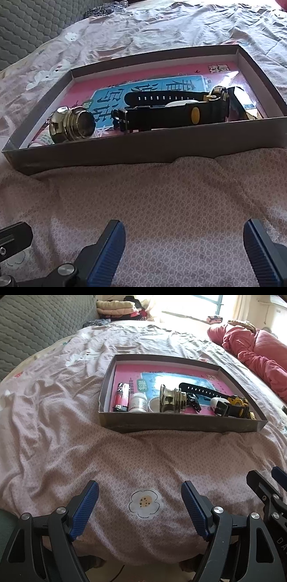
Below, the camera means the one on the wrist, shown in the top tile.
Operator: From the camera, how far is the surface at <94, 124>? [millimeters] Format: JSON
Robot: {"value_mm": 232}
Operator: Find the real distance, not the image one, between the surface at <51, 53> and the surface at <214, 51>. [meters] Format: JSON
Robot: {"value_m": 0.517}
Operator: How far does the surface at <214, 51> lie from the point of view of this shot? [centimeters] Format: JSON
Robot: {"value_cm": 34.8}
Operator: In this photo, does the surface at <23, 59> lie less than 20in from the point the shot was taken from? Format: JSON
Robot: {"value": false}
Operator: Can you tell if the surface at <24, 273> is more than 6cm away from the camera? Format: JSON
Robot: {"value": true}
